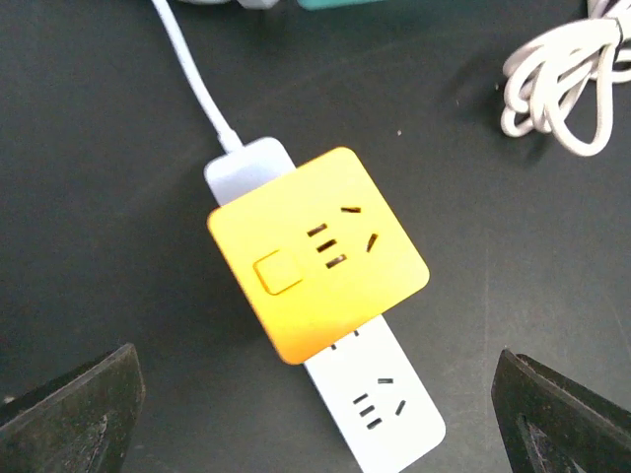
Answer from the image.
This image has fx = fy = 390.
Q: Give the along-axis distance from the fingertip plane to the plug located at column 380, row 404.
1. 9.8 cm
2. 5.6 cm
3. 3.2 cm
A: 2. 5.6 cm
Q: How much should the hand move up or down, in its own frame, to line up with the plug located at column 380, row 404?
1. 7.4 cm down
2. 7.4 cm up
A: 1. 7.4 cm down
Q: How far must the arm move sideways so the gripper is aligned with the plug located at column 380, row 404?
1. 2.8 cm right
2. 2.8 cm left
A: 1. 2.8 cm right
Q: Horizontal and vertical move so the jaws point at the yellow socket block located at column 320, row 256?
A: 0.0 cm right, 0.9 cm up
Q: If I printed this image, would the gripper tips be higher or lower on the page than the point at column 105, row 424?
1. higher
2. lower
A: 1. higher
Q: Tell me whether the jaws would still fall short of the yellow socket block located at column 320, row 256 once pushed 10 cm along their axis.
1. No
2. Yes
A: 1. No
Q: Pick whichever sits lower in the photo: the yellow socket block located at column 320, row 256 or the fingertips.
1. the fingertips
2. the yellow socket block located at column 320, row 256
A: 1. the fingertips
